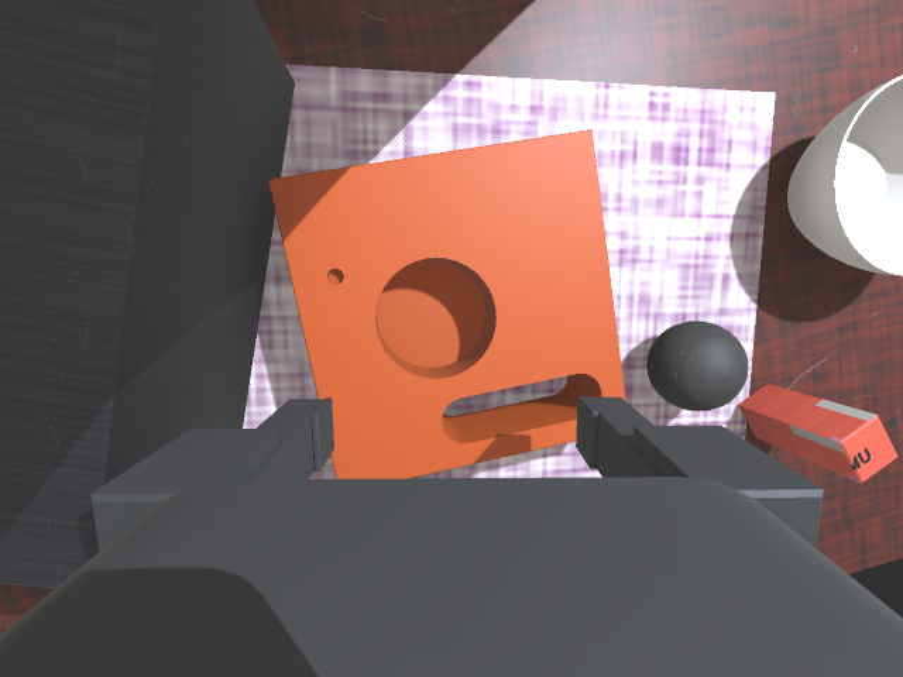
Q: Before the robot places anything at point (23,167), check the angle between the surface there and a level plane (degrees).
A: Roughly 0 deg
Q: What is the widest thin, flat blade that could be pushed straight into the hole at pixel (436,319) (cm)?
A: Roughly 4.8cm
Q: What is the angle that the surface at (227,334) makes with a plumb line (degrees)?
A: Roughly 0 deg
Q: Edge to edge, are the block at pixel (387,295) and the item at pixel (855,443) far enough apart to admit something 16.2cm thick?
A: No
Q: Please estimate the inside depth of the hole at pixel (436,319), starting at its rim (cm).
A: Roughly 2.3cm
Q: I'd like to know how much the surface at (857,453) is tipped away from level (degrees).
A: Roughly 1 deg
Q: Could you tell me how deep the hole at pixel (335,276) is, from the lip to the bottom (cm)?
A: Roughly 0.4cm
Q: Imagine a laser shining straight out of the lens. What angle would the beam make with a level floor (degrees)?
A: Roughly 80 deg
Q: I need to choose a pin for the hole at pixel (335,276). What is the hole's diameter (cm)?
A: Roughly 0.6cm
